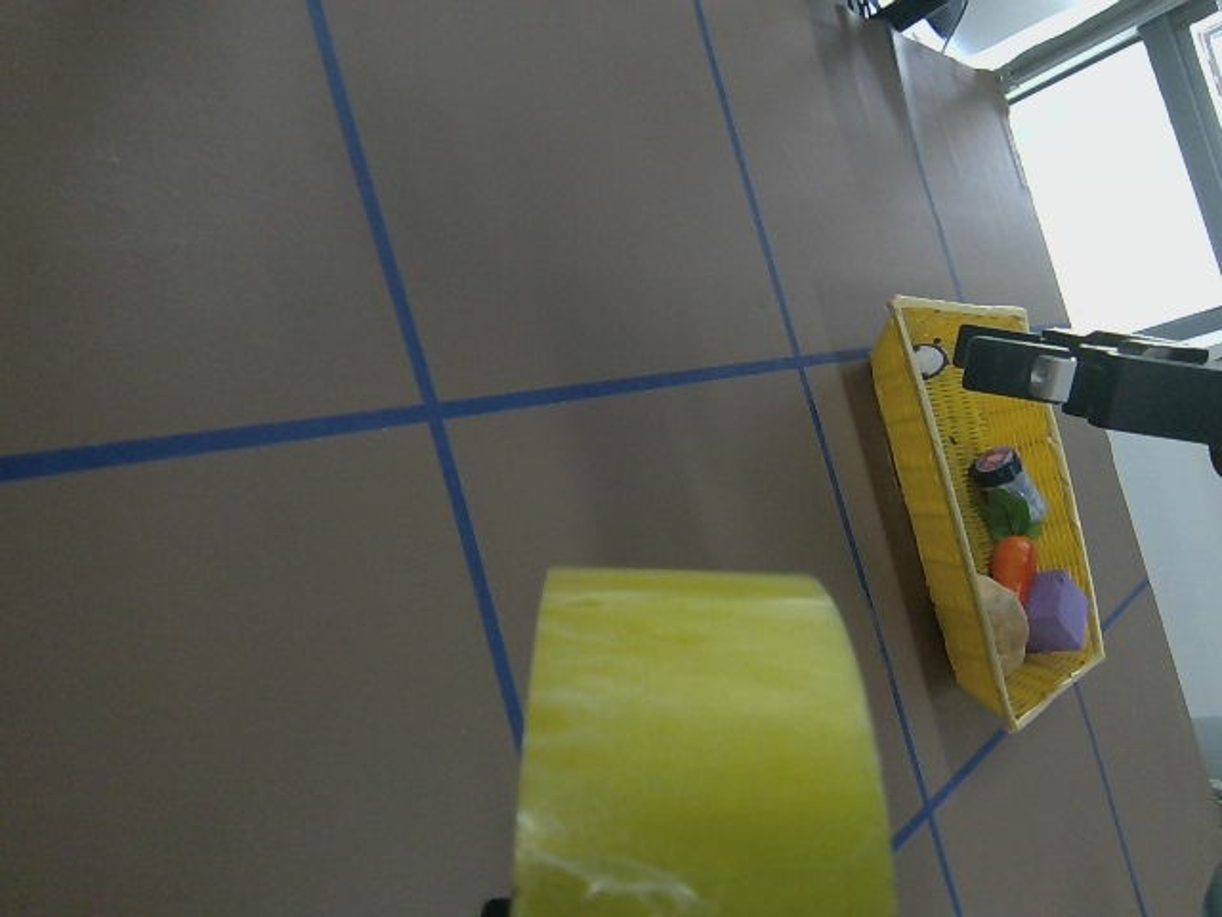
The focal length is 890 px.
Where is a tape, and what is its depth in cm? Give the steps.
Location: (701, 778)
Opposite edges: (526, 743), (873, 743)
Size in pixels = 873 − 526 = 347 px
True size ≈ 4.8 cm
Depth = focal length × true size ÷ size in pixels = 890 × 4.8 ÷ 347 = 12.3 cm
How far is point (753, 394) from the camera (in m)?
0.71
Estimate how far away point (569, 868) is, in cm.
10.9
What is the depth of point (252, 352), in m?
0.43
